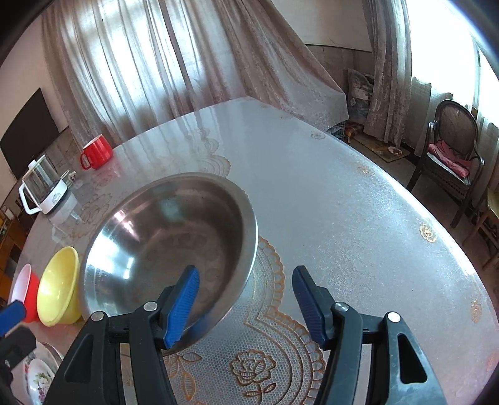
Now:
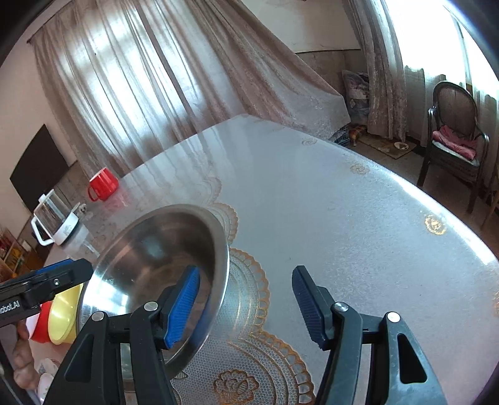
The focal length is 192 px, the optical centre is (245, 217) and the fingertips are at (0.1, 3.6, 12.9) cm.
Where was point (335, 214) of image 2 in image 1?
[342, 208]
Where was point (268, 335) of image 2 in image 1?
[284, 315]
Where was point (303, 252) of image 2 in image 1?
[313, 240]
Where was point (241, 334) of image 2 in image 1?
[257, 315]
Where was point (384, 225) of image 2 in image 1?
[385, 226]
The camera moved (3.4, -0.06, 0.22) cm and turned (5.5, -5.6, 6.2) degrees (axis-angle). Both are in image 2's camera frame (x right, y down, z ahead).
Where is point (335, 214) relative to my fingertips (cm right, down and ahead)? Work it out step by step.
In image 1: (342, 208)
Lens distortion: too large to triangulate
Depth by eye ≈ 17.4 cm
Right of the camera ≈ 8.8 cm
Down from the camera ≈ -0.3 cm
From the fingertips = (right, down, depth) - fingertips = (8.8, -0.3, 17.4) - (0.1, 3.6, 12.9) = (8.7, -3.9, 4.5) cm
Is that point where the fingertips would close? no
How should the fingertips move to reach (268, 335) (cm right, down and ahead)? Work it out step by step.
In image 1: (284, 315)
Lens distortion: large, but it mostly cancels out here
With the camera's turn undone = (284, 315) rotated by (-5.5, 5.6, -6.2) degrees = (319, 336)
Parallax in x = 319 - 268 = 51 px
Pixels from centre = 319 - 245 = 74 px
Depth = (focal length · move right - pixels from centre · move ahead) / parallax = (192 · 3.4 - 74 · 0.22) / 51 = (652.8 - 16.28) / 51 = 636.52 / 51 = 12.5 cm
Right of the camera ≈ 1.8 cm
Down from the camera ≈ 8.9 cm
From the fingertips = (right, down, depth) - fingertips = (1.8, 8.9, 12.5) - (0.1, 3.6, 12.9) = (1.7, 5.3, -0.4) cm
Is that point where the fingertips would close? no
